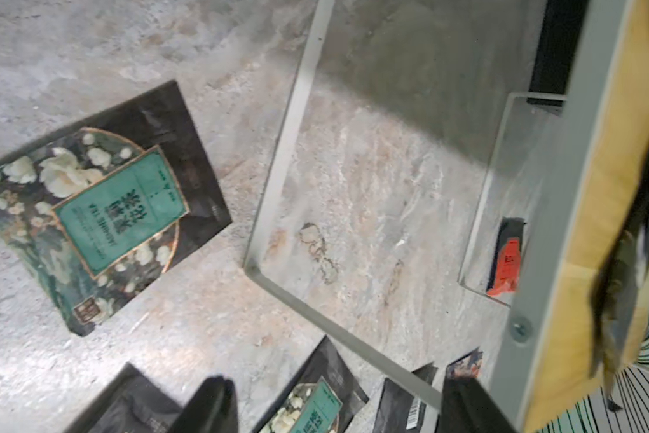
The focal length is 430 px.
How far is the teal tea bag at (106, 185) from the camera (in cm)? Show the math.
Actual size ~ 7.9 cm
Opposite edges: (63, 128), (169, 267)
Apparent size = sqrt((169 - 63)**2 + (267 - 128)**2) = 175 px
Depth = focal length * actual size / apparent size = 430 * 7.9 / 175 = 19.4 cm
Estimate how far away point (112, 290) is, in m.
0.198
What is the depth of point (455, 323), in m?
0.468
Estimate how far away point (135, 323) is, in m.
0.210
